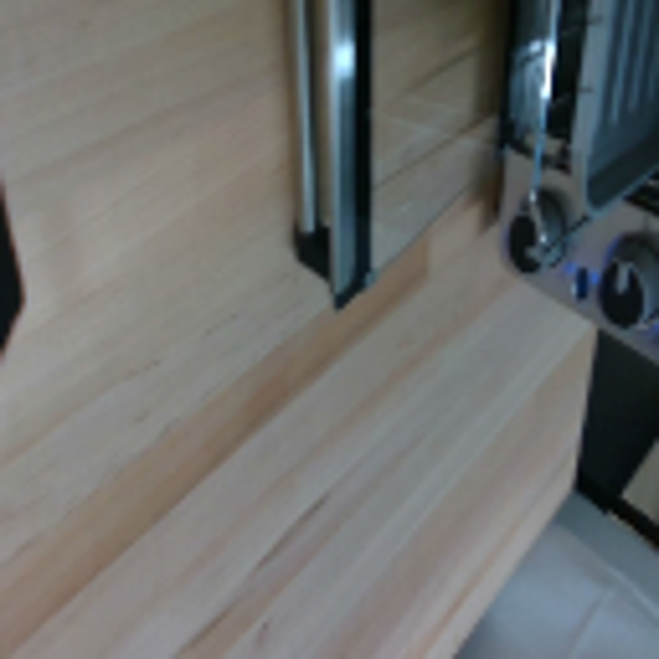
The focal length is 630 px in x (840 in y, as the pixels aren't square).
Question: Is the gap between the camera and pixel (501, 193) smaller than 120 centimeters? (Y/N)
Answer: Y

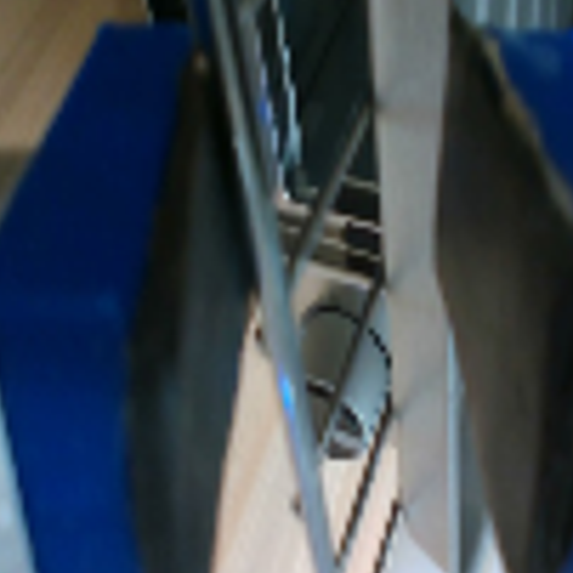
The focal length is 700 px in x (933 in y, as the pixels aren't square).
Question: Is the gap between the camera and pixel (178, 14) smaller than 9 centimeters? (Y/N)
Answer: N

